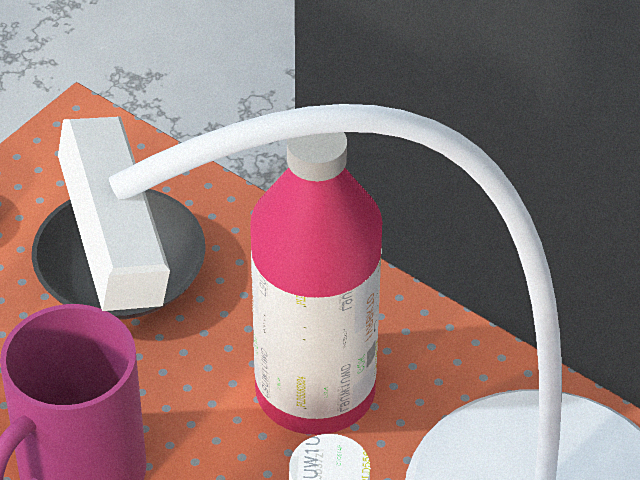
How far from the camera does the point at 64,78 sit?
7.391 ft

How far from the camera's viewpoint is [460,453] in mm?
1144

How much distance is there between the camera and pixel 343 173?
1.064 m

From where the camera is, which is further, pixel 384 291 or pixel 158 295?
pixel 384 291

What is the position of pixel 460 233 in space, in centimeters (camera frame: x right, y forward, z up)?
(10.8, 161.8, 0.5)

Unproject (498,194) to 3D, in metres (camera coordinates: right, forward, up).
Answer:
(0.078, 0.924, 0.020)

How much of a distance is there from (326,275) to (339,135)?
0.074 meters

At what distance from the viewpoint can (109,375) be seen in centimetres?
114.2

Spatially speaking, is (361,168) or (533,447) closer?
(533,447)

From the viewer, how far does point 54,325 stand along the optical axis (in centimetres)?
111.4

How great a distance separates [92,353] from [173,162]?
0.987 ft

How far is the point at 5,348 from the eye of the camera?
3.570ft

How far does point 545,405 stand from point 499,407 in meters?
0.108

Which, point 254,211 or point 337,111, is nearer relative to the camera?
point 337,111

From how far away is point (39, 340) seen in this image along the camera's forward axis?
1.117 metres

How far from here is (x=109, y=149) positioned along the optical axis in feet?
2.880

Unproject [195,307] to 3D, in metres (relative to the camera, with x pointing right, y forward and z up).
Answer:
(-0.073, 1.235, -0.040)

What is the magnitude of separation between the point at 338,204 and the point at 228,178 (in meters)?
0.252

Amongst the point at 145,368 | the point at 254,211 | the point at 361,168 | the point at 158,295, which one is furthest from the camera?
the point at 361,168

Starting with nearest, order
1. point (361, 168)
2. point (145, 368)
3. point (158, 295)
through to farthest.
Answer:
point (158, 295) < point (145, 368) < point (361, 168)

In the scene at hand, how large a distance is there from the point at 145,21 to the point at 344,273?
1.280 metres

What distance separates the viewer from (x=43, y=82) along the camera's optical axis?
2249 millimetres

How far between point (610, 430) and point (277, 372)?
186 millimetres
